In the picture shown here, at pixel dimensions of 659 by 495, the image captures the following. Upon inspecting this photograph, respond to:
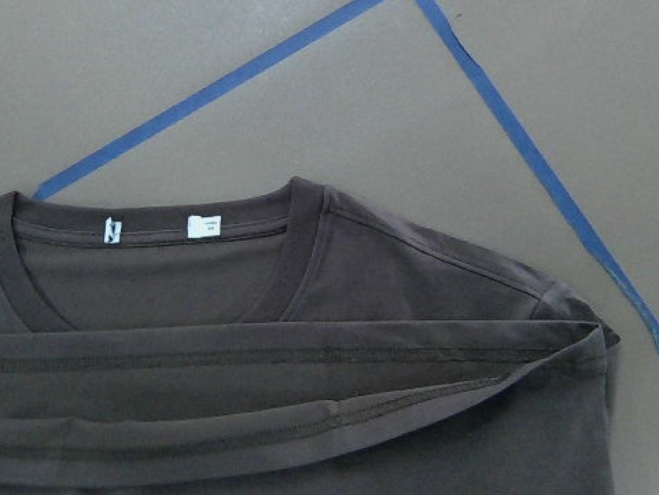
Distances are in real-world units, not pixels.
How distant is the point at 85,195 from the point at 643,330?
320mm

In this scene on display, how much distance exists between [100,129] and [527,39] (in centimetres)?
25.9

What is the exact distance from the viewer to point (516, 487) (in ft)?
1.090

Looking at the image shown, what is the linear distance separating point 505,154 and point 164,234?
0.200 m

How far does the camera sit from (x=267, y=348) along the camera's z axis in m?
0.349

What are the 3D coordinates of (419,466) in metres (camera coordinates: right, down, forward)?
(0.047, 0.114, 0.335)

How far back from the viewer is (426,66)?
374mm

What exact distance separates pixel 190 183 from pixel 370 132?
10.9 centimetres

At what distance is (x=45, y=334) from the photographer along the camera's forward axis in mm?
354

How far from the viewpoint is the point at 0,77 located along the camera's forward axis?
1.261 feet

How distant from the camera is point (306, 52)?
0.379m

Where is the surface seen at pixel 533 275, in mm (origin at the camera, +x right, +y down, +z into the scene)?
(111, 15, 348)

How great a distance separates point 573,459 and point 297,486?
0.143 m

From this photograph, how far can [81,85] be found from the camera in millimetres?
381

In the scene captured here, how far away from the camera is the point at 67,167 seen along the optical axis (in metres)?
0.373

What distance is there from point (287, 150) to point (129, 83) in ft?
0.350

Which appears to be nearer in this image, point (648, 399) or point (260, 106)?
point (648, 399)

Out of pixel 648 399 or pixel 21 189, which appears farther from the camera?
pixel 21 189

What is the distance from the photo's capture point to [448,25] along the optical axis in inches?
14.86

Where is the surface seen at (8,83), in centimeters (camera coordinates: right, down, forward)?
(-19.8, -10.1, 38.3)

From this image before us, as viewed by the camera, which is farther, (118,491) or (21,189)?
(21,189)
